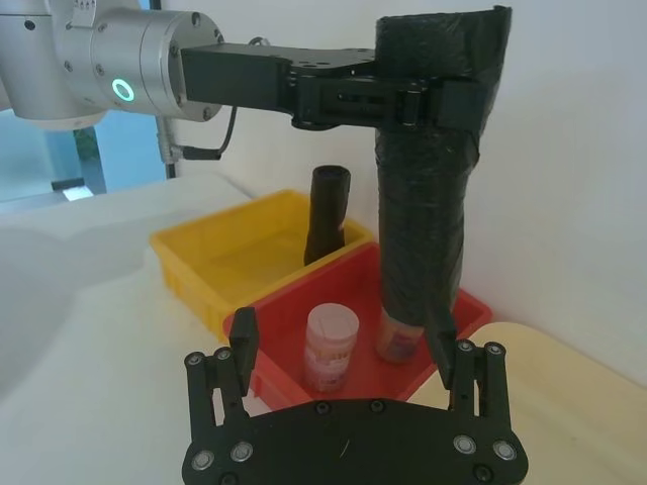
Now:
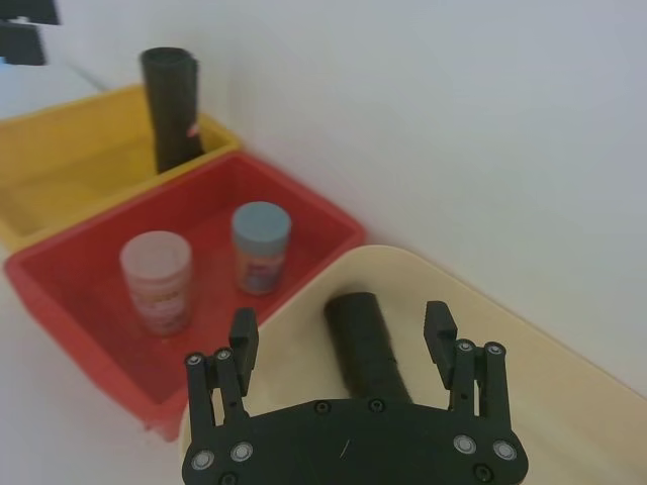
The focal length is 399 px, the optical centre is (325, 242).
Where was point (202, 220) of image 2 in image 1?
[341, 299]
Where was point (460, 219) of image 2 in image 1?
[581, 301]
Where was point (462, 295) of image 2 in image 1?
[589, 369]
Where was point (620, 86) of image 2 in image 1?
out of view
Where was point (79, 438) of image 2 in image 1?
hidden
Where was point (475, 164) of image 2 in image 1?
[594, 254]
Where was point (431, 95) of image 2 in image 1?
[551, 201]
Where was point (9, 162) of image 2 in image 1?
[196, 248]
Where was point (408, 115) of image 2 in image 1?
[531, 216]
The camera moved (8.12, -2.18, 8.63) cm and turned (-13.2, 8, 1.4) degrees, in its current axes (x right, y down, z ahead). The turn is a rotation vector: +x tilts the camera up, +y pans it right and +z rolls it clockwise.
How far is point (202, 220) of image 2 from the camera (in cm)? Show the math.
Match in image 1: (341, 299)
Lens distortion: small
Without the rotation = (341, 299) rotated by (13.2, -8, -1.4) degrees = (285, 207)
Disparity in x = 285 - 202 = 83 px
Pixels from centre = 285 - 325 = -40 px
Depth = (focal length * move right - pixels from centre * move ahead) / disparity = (399 * 8.12 - (-40) * 8.63) / 83 = (3239.88 - (-345.2)) / 83 = 3585.08 / 83 = 43.2 cm
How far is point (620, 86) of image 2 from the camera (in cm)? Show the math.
Match in image 1: out of view, so can't triangulate
Depth by eye ~ 21.6 cm
